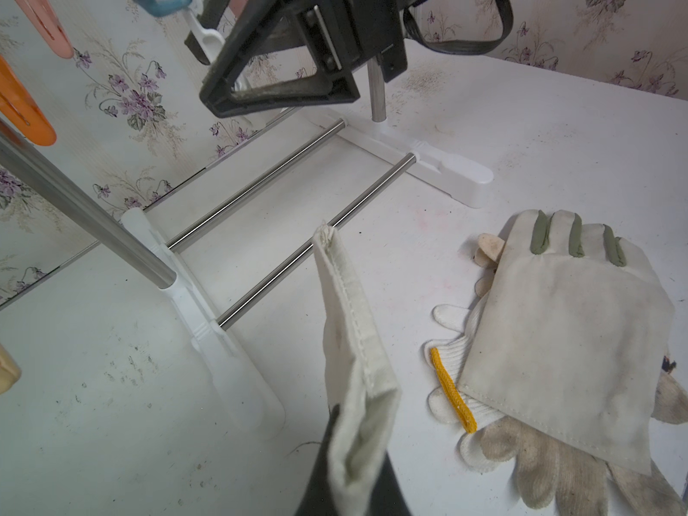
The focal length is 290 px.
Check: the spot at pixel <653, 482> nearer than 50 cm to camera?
yes
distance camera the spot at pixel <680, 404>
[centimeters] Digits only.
21.8
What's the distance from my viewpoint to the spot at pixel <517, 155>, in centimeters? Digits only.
44.0
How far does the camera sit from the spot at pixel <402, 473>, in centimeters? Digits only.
25.6
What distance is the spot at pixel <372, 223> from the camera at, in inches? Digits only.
16.4
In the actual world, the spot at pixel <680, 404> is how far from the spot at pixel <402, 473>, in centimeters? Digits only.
22.6
